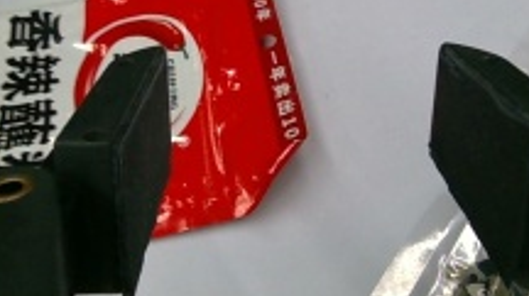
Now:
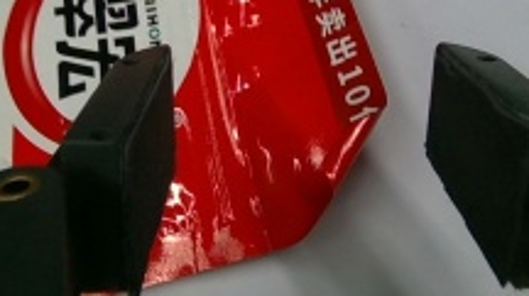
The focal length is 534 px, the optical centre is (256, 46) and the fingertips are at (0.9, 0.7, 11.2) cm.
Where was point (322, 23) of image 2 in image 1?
[276, 90]
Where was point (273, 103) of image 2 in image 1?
[242, 136]
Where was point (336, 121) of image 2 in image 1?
[277, 146]
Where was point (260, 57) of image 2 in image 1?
[237, 108]
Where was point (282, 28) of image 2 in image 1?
[252, 92]
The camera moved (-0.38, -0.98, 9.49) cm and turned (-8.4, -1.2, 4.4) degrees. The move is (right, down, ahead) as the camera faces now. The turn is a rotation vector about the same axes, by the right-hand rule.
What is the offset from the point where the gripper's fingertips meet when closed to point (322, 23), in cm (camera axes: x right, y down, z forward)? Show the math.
Same point in image 1: (276, 90)
Lens distortion: small
With the camera's turn undone = (276, 90) rotated by (8.4, 1.2, -4.4) degrees = (287, 10)
Disparity in x = 287 - 322 = -35 px
Pixels from centre = 287 - 256 = 31 px
Depth = (focal length * move right - pixels from centre * move ahead) / disparity = (534 * (-0.38) - 31 * 9.49) / (-35) = (-202.92 - 294.19) / (-35) = -497.11 / (-35) = 14.2 cm
Right of the camera = (x - centre x) * depth / focal length = (322 - 256) * 14.2 / 534 = 1.8 cm
Down from the camera = (y - centre y) * depth / focal length = (23 - 46) * 14.2 / 534 = -0.6 cm
Offset = (right, down, depth) - fingertips = (1.8, -0.6, 14.2) - (0.9, 0.7, 11.2) = (0.9, -1.3, 3.0) cm
Is that point where the fingertips would close? no
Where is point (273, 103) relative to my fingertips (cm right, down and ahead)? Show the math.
Same point in image 1: (242, 136)
Lens distortion: small
With the camera's turn undone = (242, 136) rotated by (8.4, 1.2, -4.4) degrees = (257, 57)
Disparity in y = 57 - 103 = -46 px
Pixels from centre = 57 - 46 = 11 px
Depth = (focal length * move down - pixels from centre * move ahead) / disparity = (534 * (-0.98) - 11 * 9.49) / (-46) = (-523.32 - 104.39) / (-46) = -627.71 / (-46) = 13.6 cm
Right of the camera = (x - centre x) * depth / focal length = (273 - 256) * 13.6 / 534 = 0.4 cm
Down from the camera = (y - centre y) * depth / focal length = (103 - 46) * 13.6 / 534 = 1.5 cm
Offset = (right, down, depth) - fingertips = (0.4, 1.5, 13.6) - (0.9, 0.7, 11.2) = (-0.5, 0.8, 2.4) cm
Is that point where the fingertips would close? no
